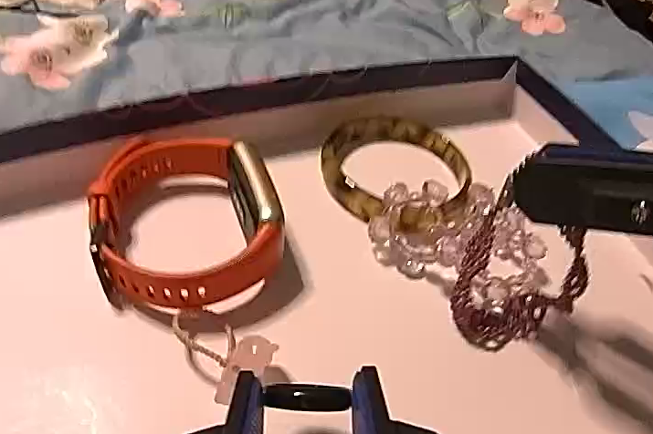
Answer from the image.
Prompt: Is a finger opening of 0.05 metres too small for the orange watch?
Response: Yes

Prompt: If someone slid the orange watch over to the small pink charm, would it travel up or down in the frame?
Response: Down

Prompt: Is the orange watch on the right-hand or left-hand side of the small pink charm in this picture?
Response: Left

